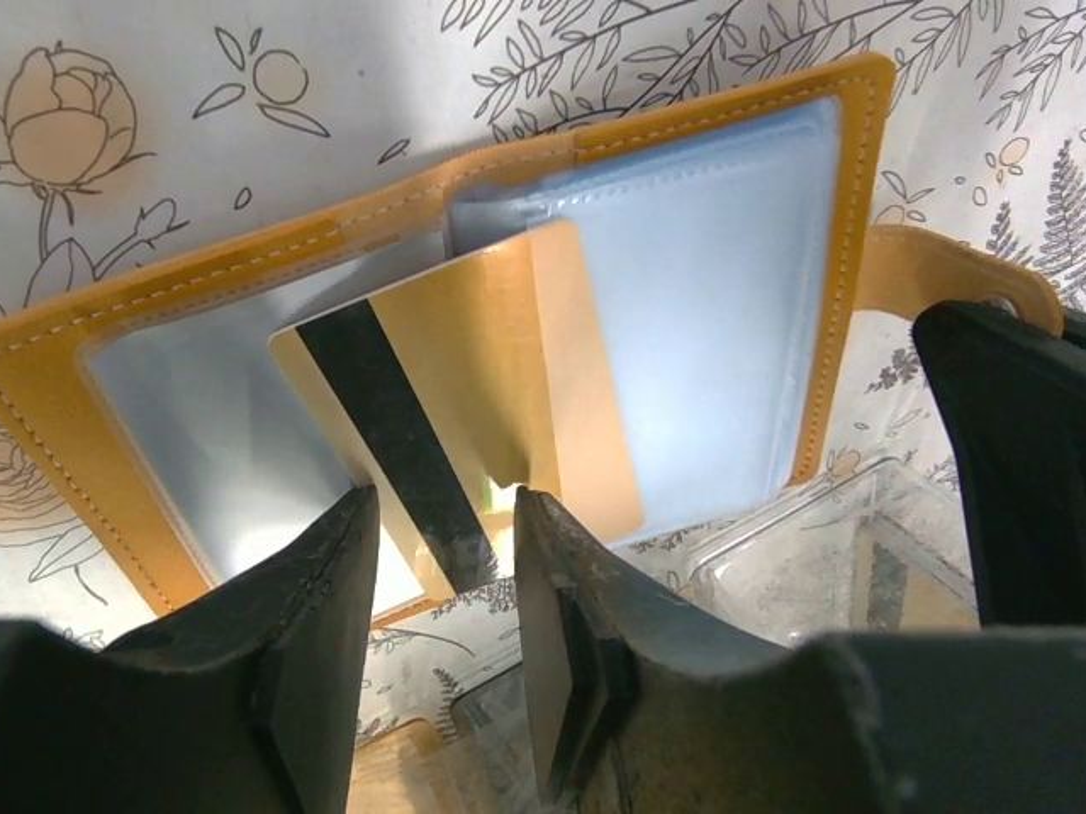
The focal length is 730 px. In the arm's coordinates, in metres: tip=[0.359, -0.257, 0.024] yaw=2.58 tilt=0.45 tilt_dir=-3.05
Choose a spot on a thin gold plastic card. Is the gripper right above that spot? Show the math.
Thin gold plastic card: pixel (469, 380)
Going straight down, the gripper lands at: (445, 499)
Error right in the image: about 0.005 m
Error up in the image: about 0.028 m
Image right, in the arm's axes = (cos(yaw), sin(yaw)) = (cos(2.58), sin(2.58)) = (-0.846, 0.533)
Image up, in the arm's axes = (-sin(yaw), cos(yaw)) = (-0.533, -0.846)
Move = error right * image right + error up * image up = 0.005 * (-0.846, 0.533) + 0.028 * (-0.533, -0.846) = (-0.019, -0.021) m
Target = tip + move = (0.359, -0.257) + (-0.019, -0.021) = (0.340, -0.278) m
Length of the move = sqrt((-0.019)^2 + (-0.021)^2) = 0.028 m
Lined up (within 0.02 m)? 0.028 >= 0.02, so no
